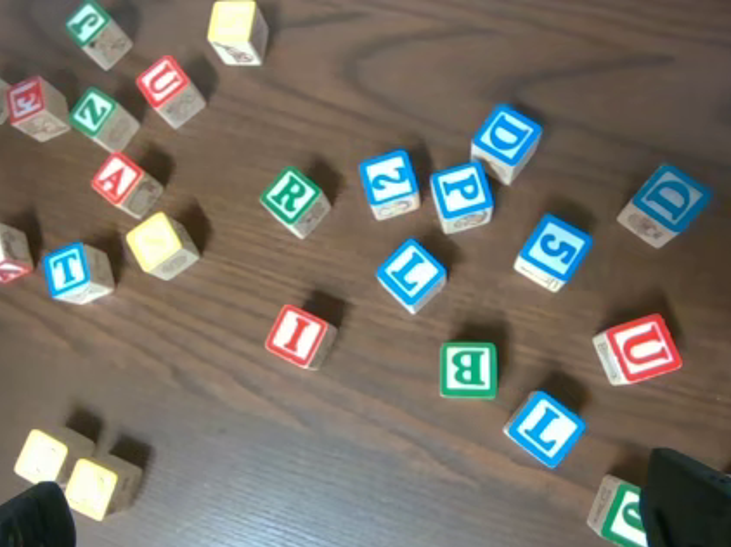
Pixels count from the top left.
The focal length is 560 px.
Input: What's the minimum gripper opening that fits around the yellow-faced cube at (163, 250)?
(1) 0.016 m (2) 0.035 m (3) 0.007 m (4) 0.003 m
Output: 2
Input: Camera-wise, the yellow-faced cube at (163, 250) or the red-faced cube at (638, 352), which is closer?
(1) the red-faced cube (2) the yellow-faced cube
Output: 1
